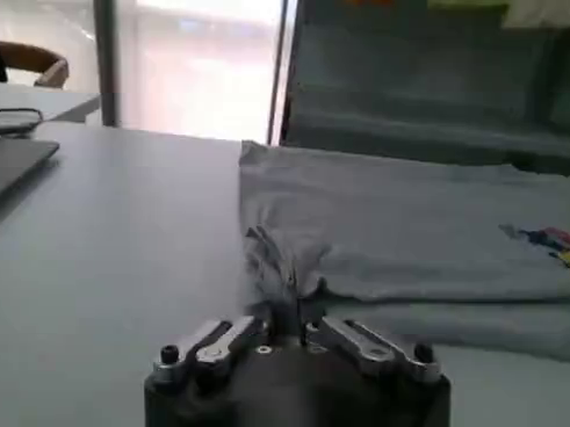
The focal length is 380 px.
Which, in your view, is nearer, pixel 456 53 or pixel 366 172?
pixel 366 172

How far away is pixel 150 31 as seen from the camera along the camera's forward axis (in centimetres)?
144.6

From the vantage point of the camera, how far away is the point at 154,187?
1.164 feet

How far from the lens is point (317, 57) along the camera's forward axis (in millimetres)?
1312

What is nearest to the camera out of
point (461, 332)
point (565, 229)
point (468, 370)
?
point (468, 370)

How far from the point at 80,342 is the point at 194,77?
4.886ft

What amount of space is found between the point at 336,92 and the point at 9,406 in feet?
4.24

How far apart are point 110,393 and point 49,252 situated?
12.6 centimetres

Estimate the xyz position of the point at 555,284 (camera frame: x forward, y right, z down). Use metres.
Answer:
(0.285, 0.194, 0.051)

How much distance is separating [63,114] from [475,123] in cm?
109.7

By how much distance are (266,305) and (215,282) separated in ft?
0.14

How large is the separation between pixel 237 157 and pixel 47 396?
34.0 centimetres

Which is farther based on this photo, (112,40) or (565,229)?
(112,40)

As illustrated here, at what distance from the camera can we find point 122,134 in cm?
48.2

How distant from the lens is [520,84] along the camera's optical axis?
4.561 feet

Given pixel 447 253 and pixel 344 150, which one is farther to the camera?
pixel 344 150

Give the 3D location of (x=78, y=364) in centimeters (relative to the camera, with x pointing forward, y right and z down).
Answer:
(17.1, -9.6, 7.1)

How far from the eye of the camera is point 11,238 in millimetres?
249

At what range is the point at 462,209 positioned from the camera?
0.40 metres

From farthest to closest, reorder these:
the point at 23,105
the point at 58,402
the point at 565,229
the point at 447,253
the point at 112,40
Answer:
1. the point at 112,40
2. the point at 23,105
3. the point at 565,229
4. the point at 447,253
5. the point at 58,402

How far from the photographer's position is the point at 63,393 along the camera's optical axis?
15.7 cm

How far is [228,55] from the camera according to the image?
1.48m

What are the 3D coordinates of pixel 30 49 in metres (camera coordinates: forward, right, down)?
(1.319, -0.915, -0.591)
